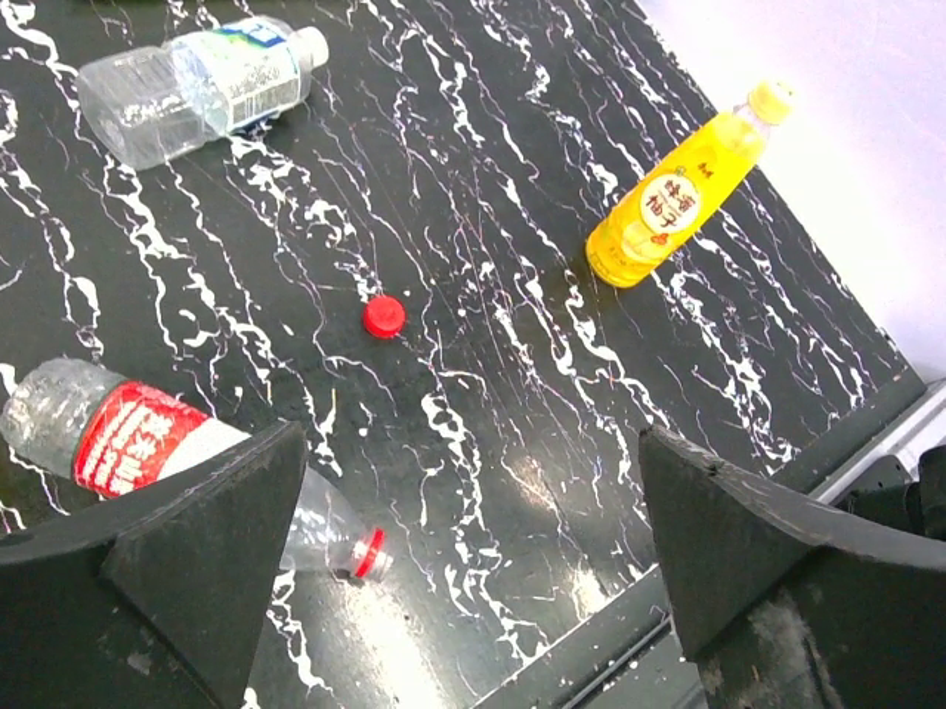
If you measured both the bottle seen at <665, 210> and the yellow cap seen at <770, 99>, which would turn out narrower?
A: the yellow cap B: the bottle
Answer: A
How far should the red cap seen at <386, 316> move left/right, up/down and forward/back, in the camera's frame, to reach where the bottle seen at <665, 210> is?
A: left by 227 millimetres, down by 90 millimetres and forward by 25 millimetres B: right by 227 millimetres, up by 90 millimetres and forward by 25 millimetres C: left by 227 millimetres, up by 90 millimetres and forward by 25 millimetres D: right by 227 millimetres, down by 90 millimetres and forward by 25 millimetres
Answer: B
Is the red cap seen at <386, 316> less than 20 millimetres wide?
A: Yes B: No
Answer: B
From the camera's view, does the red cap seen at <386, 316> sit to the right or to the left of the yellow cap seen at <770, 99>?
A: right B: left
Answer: B
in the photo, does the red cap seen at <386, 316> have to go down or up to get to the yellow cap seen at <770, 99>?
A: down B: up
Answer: B
